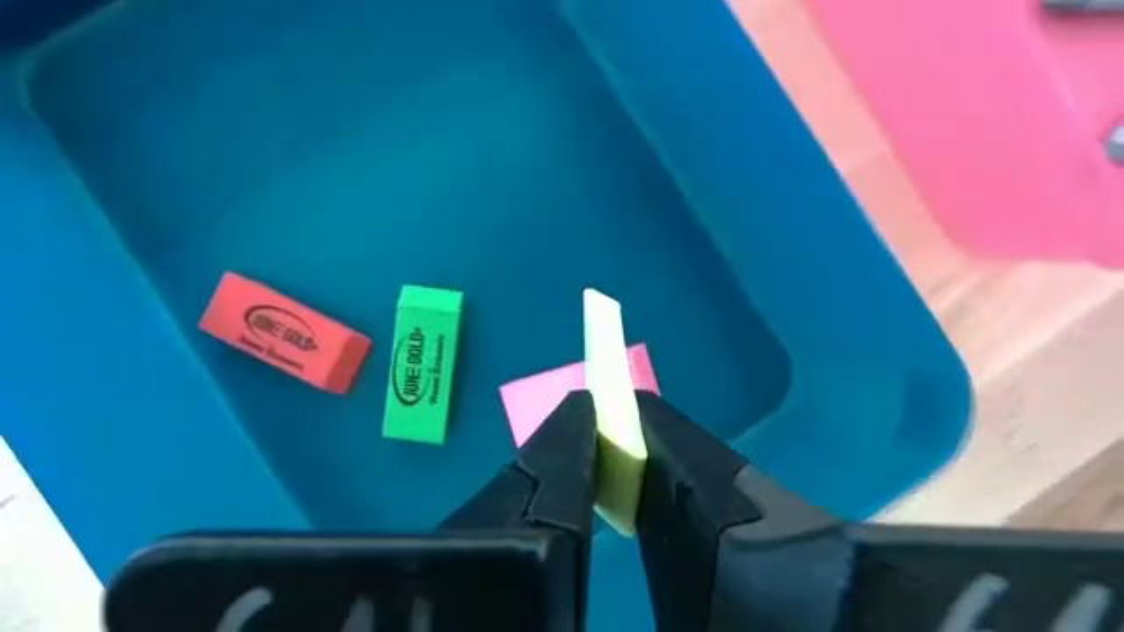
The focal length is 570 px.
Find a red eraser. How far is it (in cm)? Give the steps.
Pixel: (283, 330)
Edges: (213, 298), (359, 371)
Apparent span = sqrt((359 - 213)^2 + (371 - 298)^2) = 163 px
Actual span: about 5.0 cm
Distance = focal length * actual span / apparent span = 570 * 5.0 / 163 = 17.5 cm
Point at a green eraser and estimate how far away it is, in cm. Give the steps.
Pixel: (422, 362)
Edges: (413, 442), (432, 288)
Apparent span = sqrt((432 - 413)^2 + (442 - 288)^2) = 155 px
Actual span: about 4.9 cm
Distance = focal length * actual span / apparent span = 570 * 4.9 / 155 = 18.0 cm
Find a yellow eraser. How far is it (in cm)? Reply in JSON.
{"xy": [605, 367], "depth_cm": 10.7}
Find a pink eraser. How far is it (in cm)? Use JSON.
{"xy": [534, 395], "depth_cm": 18.4}
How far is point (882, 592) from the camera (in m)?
0.04
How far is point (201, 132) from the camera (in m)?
0.19
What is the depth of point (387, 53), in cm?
19.2
